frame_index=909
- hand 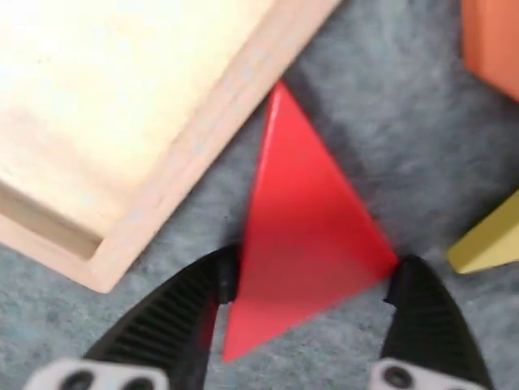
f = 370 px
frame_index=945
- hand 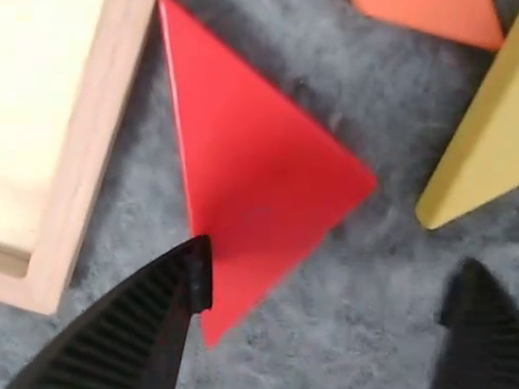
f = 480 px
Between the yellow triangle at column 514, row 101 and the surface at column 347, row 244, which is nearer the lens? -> yellow triangle at column 514, row 101
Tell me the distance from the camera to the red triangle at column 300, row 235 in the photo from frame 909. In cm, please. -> 10.9
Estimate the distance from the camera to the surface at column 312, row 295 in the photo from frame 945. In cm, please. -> 15.0
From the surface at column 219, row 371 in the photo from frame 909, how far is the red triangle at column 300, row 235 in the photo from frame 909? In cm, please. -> 7.6
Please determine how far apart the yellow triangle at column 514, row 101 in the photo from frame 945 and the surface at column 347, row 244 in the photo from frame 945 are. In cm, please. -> 5.7
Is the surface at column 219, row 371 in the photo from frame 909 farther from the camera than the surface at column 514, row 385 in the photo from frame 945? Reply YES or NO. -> YES.
